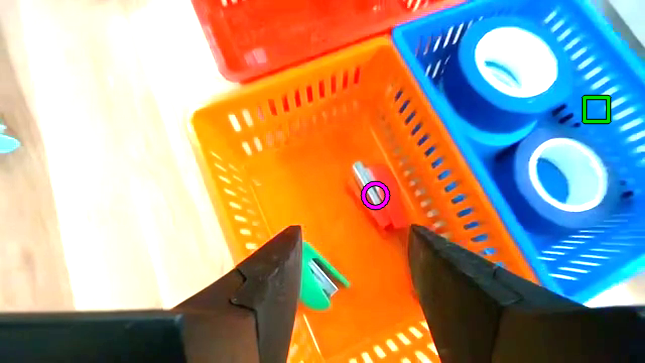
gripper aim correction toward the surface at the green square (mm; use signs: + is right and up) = [147, 29]
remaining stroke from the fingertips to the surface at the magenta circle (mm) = 83
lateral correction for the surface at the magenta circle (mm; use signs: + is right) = 17
